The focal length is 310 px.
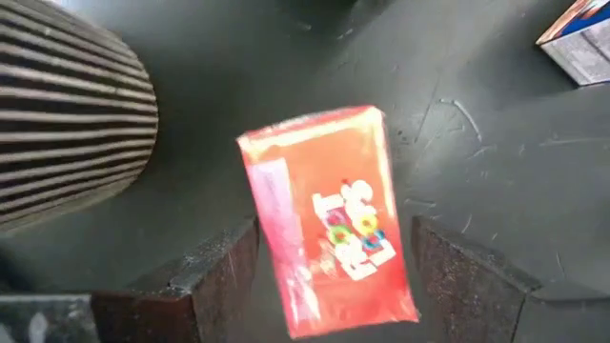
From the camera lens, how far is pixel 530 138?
0.20 meters

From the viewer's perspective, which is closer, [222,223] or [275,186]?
[275,186]

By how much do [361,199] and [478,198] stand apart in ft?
0.46

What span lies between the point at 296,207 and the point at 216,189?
12.5cm

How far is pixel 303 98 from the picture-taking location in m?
0.21

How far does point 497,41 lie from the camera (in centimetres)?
19.4

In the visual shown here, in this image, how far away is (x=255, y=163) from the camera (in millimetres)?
109

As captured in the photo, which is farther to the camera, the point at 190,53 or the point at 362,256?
the point at 190,53

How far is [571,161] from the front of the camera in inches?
7.94

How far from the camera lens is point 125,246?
231 millimetres

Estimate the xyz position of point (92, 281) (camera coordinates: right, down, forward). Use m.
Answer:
(-0.167, 0.084, 0.238)

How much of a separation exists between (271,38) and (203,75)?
0.170 feet

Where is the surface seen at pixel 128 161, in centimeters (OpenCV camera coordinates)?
(-11.4, -0.8, 19.4)

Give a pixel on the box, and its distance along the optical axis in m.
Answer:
(329, 218), 0.111 m

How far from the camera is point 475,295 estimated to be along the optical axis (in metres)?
0.07

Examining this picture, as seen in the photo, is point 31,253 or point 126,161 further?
point 31,253

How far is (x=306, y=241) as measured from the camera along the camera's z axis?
111 millimetres

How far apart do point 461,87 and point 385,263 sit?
5.65 inches
